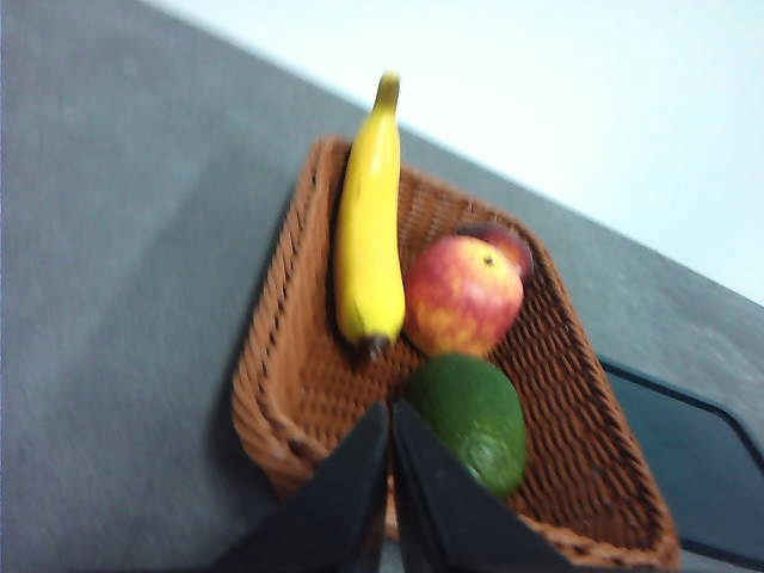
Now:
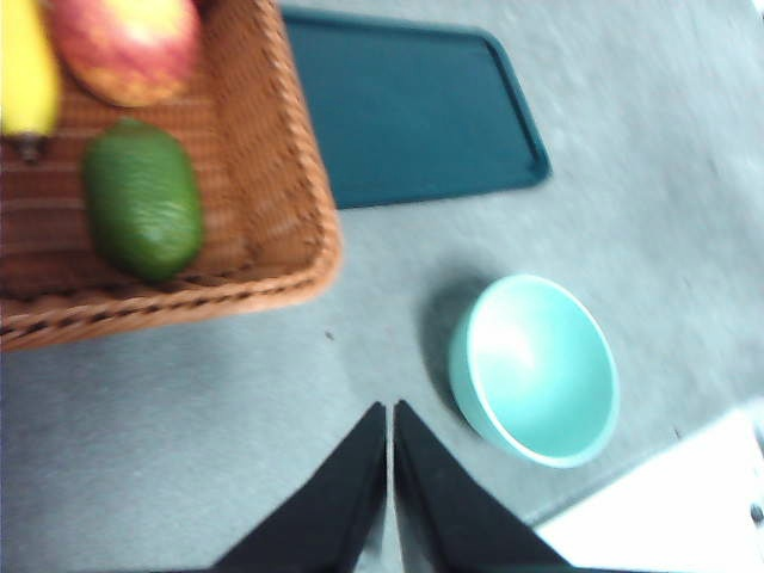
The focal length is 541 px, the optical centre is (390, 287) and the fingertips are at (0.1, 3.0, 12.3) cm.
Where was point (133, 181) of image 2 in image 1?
[476, 393]
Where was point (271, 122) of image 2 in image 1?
[575, 397]
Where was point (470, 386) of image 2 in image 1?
out of view
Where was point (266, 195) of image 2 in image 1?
[564, 468]
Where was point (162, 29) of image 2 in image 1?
[504, 291]
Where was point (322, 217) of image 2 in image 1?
[657, 501]
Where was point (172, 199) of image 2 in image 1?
[506, 431]
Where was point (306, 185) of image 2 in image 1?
[630, 462]
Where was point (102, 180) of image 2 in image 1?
[444, 385]
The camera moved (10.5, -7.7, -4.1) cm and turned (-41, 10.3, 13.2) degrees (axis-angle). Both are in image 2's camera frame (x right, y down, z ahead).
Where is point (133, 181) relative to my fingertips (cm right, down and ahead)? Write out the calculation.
Same point in image 1: (476, 393)
Lens distortion: small
With the camera's turn undone = (476, 393) rotated by (41, -10.3, -13.2) degrees = (354, -35)
Disparity in x = 354 - 133 = 221 px
Pixels from centre = 354 - 390 = -36 px
Depth = (focal length * move right - pixels from centre * move ahead) / disparity = (541 * 10.5 - (-36) * (-4.1)) / 221 = (5680.5 - 147.6) / 221 = 5532.9 / 221 = 25.0 cm
Right of the camera = (x - centre x) * depth / focal length = (133 - 390) * 25.0 / 541 = -11.9 cm
Down from the camera = (y - centre y) * depth / focal length = (181 - 287) * 25.0 / 541 = -4.9 cm
From the fingertips = (right, down, depth) - fingertips = (-11.9, -4.9, 25.0) - (0.1, 3.0, 12.3) = (-12.0, -7.9, 12.7) cm
Between the fingers? no
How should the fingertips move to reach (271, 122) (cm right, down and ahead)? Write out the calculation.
Same point in image 1: (575, 397)
Lens distortion: small
With the camera's turn undone = (575, 397) rotated by (41, -10.3, -13.2) degrees = (460, -54)
Disparity in x = 460 - 271 = 189 px
Pixels from centre = 460 - 390 = 70 px
Depth = (focal length * move right - pixels from centre * move ahead) / disparity = (541 * 10.5 - 70 * (-4.1)) / 189 = (5680.5 - (-287)) / 189 = 5967.5 / 189 = 31.6 cm
Right of the camera = (x - centre x) * depth / focal length = (271 - 390) * 31.6 / 541 = -7.0 cm
Down from the camera = (y - centre y) * depth / focal length = (122 - 287) * 31.6 / 541 = -9.6 cm
From the fingertips = (right, down, depth) - fingertips = (-7.0, -9.6, 31.6) - (0.1, 3.0, 12.3) = (-7.1, -12.6, 19.3) cm
Between the fingers? no
